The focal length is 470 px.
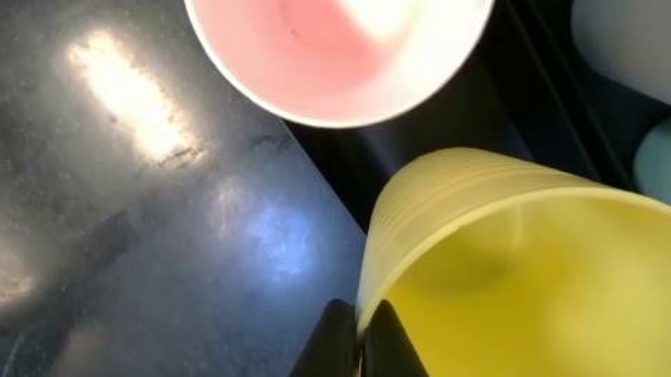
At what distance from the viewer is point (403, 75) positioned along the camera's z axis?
12.4 cm

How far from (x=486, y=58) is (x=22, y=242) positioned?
8.81 inches

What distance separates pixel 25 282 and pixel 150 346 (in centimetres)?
6.6

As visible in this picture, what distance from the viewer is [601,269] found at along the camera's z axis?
127 millimetres

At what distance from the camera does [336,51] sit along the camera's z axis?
0.181 metres

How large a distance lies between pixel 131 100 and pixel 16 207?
0.250 ft

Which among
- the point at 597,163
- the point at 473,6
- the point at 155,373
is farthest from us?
the point at 155,373

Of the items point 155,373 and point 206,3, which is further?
point 155,373

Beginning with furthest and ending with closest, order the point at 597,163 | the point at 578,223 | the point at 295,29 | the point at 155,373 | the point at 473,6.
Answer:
the point at 155,373 > the point at 597,163 > the point at 295,29 > the point at 578,223 > the point at 473,6

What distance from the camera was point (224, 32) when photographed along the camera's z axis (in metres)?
0.122

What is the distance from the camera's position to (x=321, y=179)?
21.0 cm

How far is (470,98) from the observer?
19.6cm

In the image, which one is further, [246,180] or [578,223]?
[246,180]

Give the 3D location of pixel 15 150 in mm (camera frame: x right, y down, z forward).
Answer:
(-141, -17, 202)

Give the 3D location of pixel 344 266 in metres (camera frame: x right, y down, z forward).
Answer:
(0.004, 0.037, 0.223)

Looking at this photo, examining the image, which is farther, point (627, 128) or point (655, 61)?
point (627, 128)

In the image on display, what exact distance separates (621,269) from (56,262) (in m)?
0.229

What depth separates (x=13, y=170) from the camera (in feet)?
0.673

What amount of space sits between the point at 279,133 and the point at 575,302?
0.129 meters

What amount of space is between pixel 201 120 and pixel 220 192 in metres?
0.033

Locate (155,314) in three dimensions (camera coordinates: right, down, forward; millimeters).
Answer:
(-88, 62, 228)

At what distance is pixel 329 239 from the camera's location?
0.219 m

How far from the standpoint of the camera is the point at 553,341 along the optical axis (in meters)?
0.135
